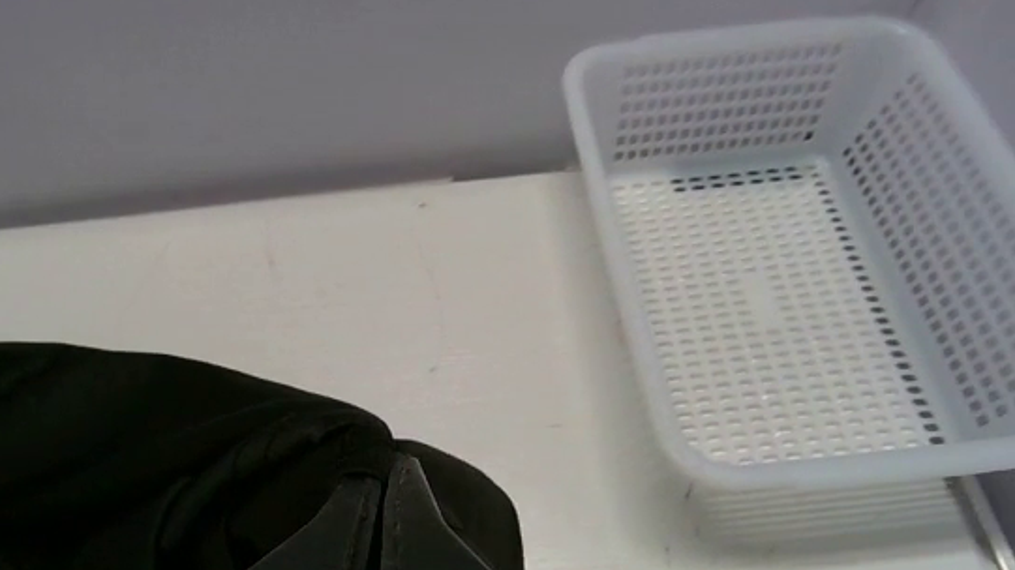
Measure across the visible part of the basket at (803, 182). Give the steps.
True span ≈ 35.7 cm
Opposite edges: (771, 24), (866, 516)
Span in pixels = √((866 − 771)² + (516 − 24)²) = 501 px
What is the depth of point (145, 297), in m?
0.58
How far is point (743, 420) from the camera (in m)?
0.50
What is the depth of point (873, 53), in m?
0.54
